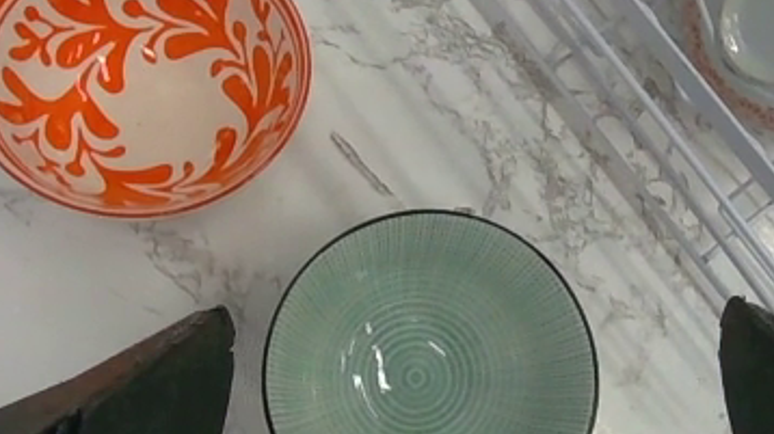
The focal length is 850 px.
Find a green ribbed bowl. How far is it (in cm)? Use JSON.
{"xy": [431, 357], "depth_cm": 32.6}
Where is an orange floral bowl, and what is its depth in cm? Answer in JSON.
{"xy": [137, 65], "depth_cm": 33.4}
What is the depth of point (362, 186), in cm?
35.6
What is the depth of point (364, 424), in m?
0.309
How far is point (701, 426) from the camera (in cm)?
35.6
